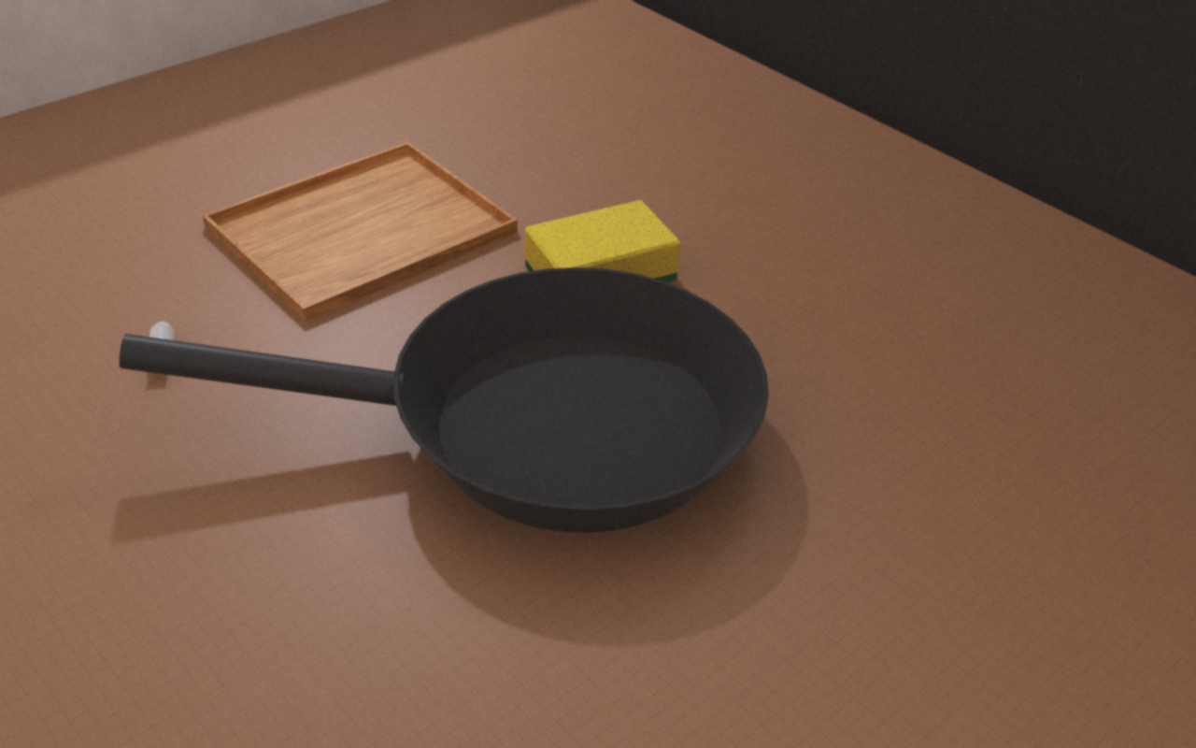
- viewer distance to the tray near (358, 228) (cm): 101.4
- nearest to cam (the pan near (544, 393)|the spot at pixel (428, 211)): pan near (544, 393)
- the pan near (544, 393) → the spot at pixel (347, 124) length (cm): 41.6
- far object the spot at pixel (728, 565) vs the spot at pixel (633, 359): spot at pixel (633, 359)
- the sponge near (605, 242) z-depth (cm): 95.1
- the spot at pixel (422, 98) camera depth (cm): 119.1
- measured distance the spot at pixel (633, 359) to the sponge near (605, 242) (cm): 10.5
